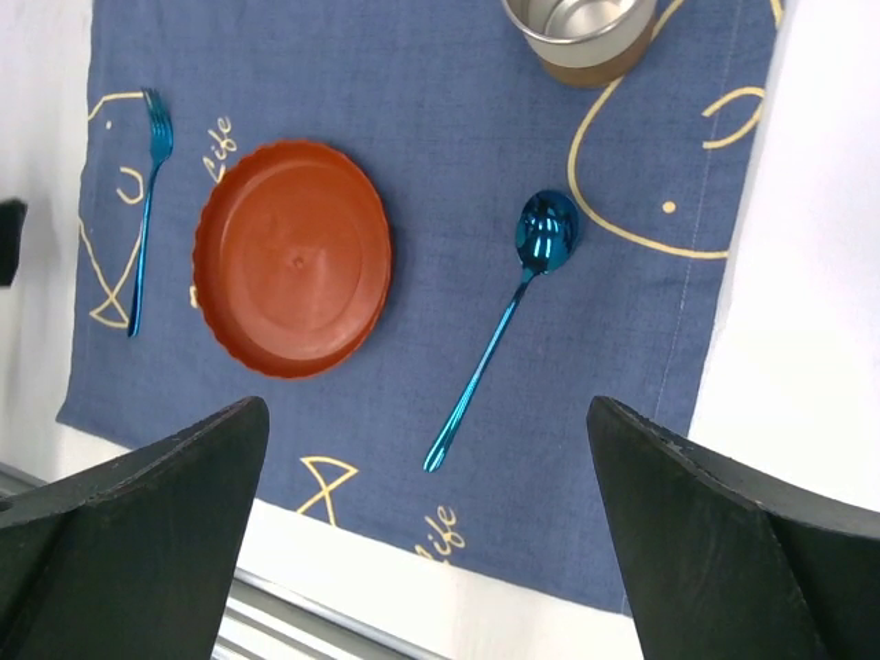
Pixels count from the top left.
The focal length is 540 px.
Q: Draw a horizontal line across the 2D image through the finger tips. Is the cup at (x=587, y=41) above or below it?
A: The cup at (x=587, y=41) appears above the finger tips in the 2D image.
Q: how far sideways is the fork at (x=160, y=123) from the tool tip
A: Close to 23.2cm left.
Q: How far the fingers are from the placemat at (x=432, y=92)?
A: Around 28.2cm, I'd say.
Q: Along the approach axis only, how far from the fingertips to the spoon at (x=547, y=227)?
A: About 17.2cm.
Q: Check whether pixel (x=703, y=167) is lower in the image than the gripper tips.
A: No.
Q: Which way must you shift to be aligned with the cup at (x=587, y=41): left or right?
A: Right, as far as I can tell.
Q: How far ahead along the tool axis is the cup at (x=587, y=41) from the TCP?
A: 19.5cm more.
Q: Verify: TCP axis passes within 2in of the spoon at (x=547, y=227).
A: no
